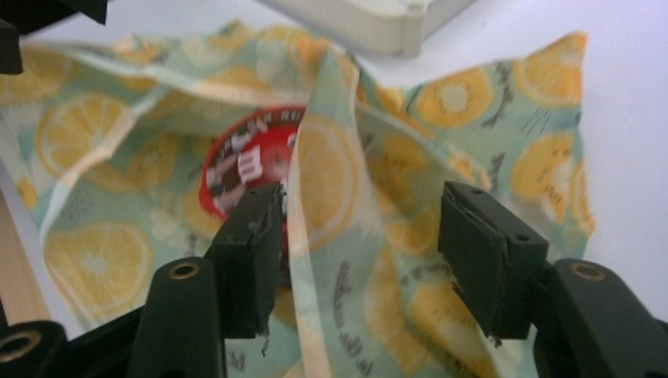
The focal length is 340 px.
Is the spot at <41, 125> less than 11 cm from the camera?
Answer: no
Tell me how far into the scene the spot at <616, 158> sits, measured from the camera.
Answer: approximately 20.4 cm
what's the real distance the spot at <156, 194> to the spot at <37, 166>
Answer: approximately 6.2 cm
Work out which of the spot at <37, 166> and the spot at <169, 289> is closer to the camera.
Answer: the spot at <169, 289>
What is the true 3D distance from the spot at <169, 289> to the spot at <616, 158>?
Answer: approximately 24.9 cm
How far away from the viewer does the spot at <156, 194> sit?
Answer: approximately 20.1 cm
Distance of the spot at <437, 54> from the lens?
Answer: approximately 27.5 cm
